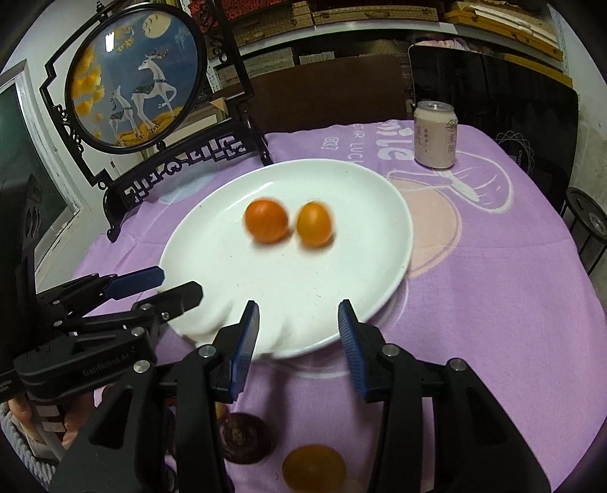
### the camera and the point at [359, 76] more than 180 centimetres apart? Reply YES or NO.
NO.

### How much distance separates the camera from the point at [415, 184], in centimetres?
About 26 centimetres.

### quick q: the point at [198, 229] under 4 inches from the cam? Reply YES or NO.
NO.

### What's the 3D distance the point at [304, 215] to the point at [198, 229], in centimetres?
About 15 centimetres.

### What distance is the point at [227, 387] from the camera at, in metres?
About 0.06 metres.

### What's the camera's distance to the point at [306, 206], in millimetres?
About 209 millimetres.

